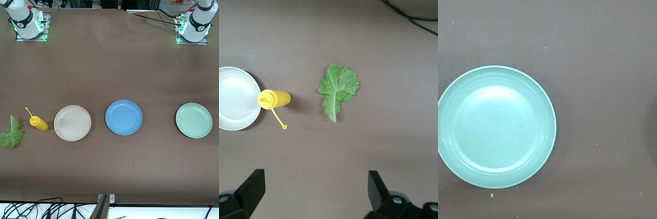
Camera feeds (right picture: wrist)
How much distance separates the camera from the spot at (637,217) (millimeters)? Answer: 611 millimeters, roughly.
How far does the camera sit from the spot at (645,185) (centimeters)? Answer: Its depth is about 61.1 centimeters.
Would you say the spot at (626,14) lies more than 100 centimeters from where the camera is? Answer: no
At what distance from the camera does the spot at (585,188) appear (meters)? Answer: Roughly 0.597 meters.
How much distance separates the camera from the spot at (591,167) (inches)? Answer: Estimated at 23.5 inches.
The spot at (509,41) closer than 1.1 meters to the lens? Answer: yes
